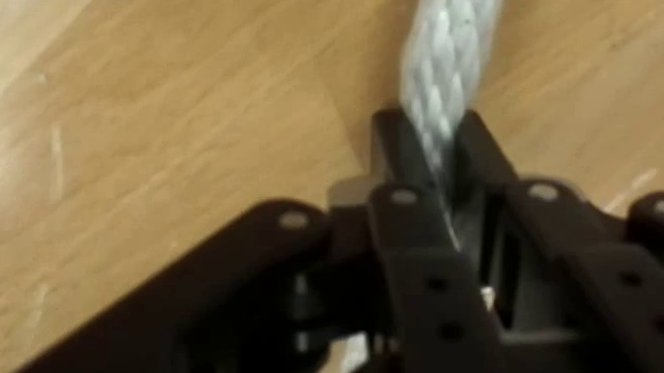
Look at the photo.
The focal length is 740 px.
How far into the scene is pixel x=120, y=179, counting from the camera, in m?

0.169 metres

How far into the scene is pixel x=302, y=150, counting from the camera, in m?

0.167 metres

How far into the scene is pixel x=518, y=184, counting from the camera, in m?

0.129 metres

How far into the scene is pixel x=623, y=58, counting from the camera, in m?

0.159 metres

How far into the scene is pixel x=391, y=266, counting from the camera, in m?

0.100 metres

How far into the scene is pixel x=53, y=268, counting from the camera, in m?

0.179 metres

